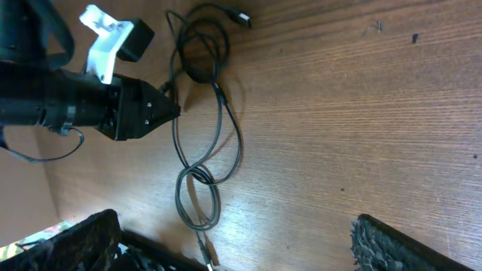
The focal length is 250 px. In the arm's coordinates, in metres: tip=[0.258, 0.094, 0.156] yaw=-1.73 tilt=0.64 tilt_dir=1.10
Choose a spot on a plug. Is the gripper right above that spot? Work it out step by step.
Plug: at (238, 16)
Going straight down, the gripper lands at: (343, 137)
Gap right in the image ≈ -0.117 m
Gap up in the image ≈ 0.117 m
Image right, in the arm's axes = (cos(yaw), sin(yaw)) = (cos(-1.73), sin(-1.73)) = (-0.159, -0.987)
Image up, in the arm's axes = (-sin(yaw), cos(yaw)) = (0.987, -0.159)
Move = gap right × image right + gap up × image up = -0.117 × (-0.159, -0.987) + 0.117 × (0.987, -0.159) = (0.134, 0.097) m
Target = tip + move = (0.258, 0.094) + (0.134, 0.097) = (0.392, 0.191) m
Length of the move = √(0.134² + 0.097²) = 0.165 m
Lined up (within 0.02 m)? 0.165 ≥ 0.02, so no
